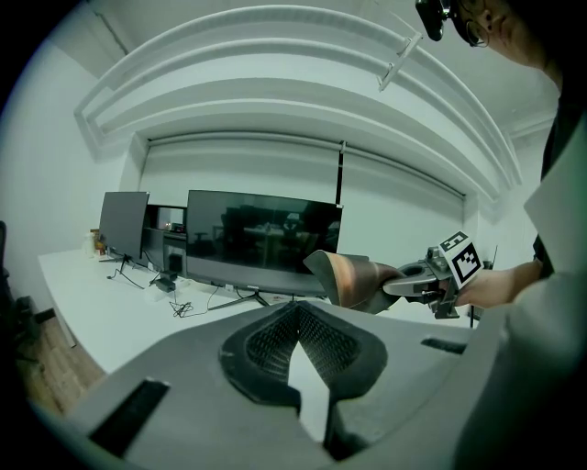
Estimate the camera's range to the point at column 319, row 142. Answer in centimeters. Its depth is about 90.1 cm.
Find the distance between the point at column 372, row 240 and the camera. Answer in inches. Looks like 38.6 in.
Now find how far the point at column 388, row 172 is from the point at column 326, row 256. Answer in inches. Just about 45.7 in.
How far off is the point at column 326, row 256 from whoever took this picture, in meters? 0.259 m or so.
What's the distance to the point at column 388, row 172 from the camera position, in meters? Close to 0.973 m.
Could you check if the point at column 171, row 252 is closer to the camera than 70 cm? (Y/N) N.
